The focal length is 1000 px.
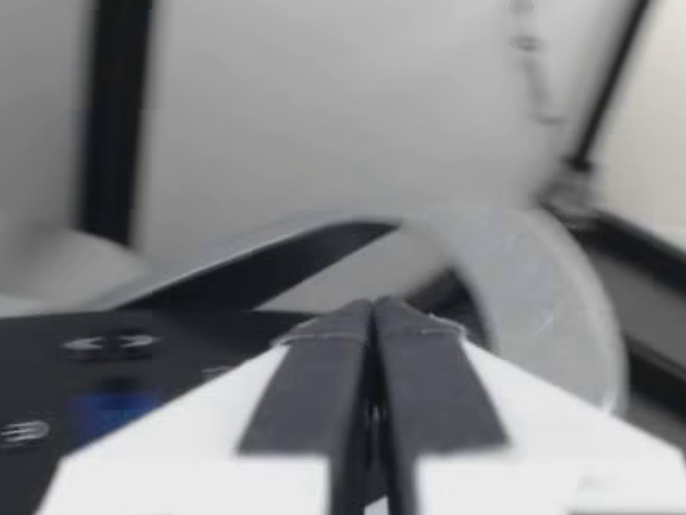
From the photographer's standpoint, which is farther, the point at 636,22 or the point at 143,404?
the point at 636,22

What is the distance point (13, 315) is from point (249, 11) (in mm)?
247

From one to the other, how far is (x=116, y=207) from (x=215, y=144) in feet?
0.242

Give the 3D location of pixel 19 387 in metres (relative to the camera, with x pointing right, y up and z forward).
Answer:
(-0.069, -0.028, 0.216)

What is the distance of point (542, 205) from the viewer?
0.928 meters

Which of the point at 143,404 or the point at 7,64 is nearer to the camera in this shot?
the point at 143,404

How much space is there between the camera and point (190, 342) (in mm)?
242

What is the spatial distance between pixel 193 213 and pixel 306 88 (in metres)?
0.091

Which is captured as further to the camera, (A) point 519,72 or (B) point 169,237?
(A) point 519,72

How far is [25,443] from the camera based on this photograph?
0.667 feet

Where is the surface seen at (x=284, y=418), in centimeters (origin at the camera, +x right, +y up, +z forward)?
(-0.5, -1.2, 7.7)

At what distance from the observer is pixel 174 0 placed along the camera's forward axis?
40.9cm

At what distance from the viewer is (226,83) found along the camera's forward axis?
0.466 m

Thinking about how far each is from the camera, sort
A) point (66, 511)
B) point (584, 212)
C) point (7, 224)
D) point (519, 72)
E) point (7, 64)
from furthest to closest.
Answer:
point (584, 212)
point (519, 72)
point (7, 64)
point (7, 224)
point (66, 511)

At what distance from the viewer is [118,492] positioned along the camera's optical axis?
0.064 m

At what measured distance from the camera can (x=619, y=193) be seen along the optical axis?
3.193 feet

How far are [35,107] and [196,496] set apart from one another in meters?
0.348

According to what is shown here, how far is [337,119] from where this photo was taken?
1.851 feet

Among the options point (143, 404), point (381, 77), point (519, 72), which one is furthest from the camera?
point (519, 72)

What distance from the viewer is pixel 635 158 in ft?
3.128

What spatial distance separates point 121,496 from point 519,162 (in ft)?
2.607

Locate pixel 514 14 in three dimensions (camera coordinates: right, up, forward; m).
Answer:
(0.118, 0.168, 0.690)

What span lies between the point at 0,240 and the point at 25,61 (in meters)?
0.111
